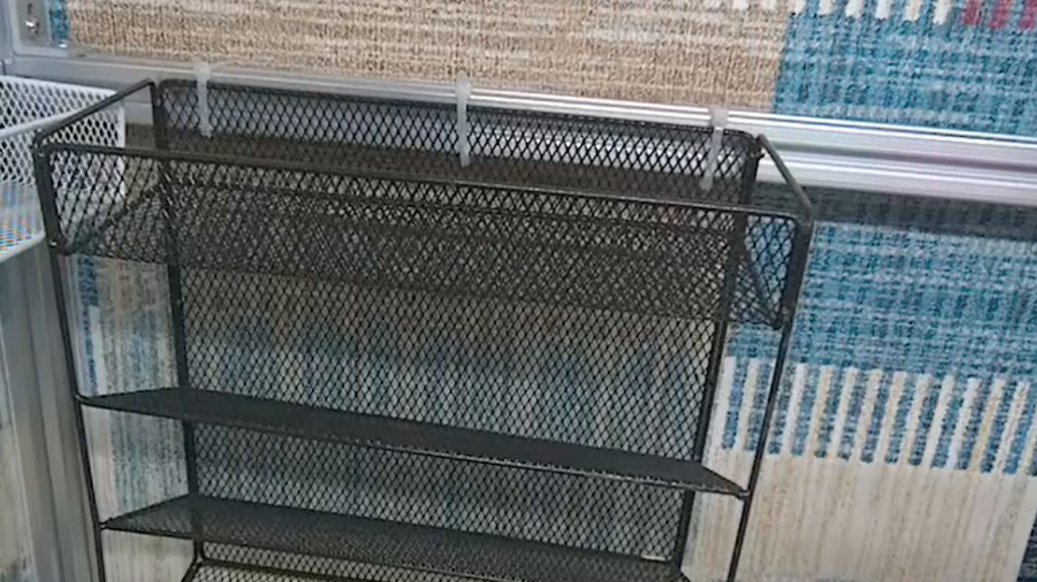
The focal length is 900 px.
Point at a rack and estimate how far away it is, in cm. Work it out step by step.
Pixel: (409, 313)
Edge pixels: (77, 364), (759, 457)
Apparent span = sqrt((759 - 77)**2 + (457 - 364)**2) = 688 px
Real span ~ 44.4 cm
Depth = focal length * real span / apparent span = 900 * 44.4 / 688 = 58.1 cm
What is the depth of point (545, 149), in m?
0.480
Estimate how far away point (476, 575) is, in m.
0.561
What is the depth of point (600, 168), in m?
0.482
